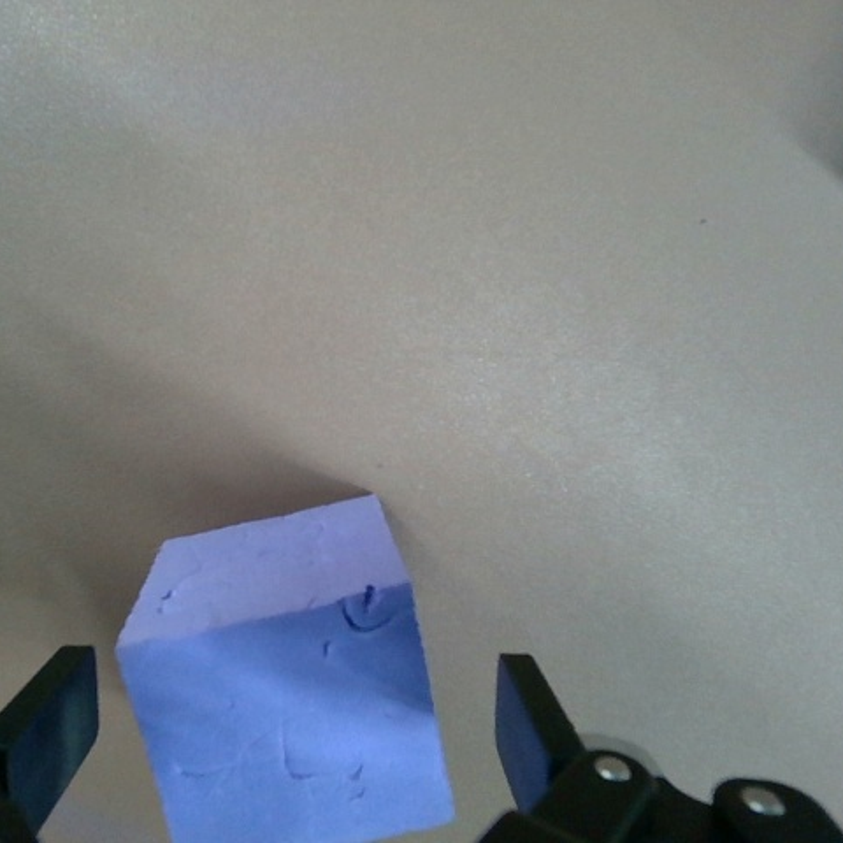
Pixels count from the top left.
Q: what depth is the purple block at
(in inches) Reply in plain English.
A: Around 5.2 inches.
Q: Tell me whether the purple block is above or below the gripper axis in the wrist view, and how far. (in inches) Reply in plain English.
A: Roughly 0.8 inches up.
